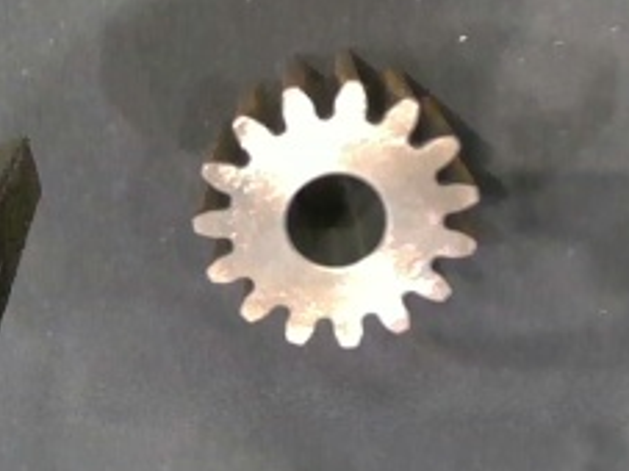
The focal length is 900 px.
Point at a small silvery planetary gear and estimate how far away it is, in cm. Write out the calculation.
Position in the image: (320, 256)
Edges: (238, 282), (445, 119)
Size in the image = √((445 − 238)² + (282 − 119)²) = 263 px
Actual size ≈ 4.0 cm
Distance from the camera = focal length × actual size ÷ size in the image = 900 × 4.0 ÷ 263 = 13.7 cm
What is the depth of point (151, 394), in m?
0.172
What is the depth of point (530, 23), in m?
0.149
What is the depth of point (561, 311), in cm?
16.9
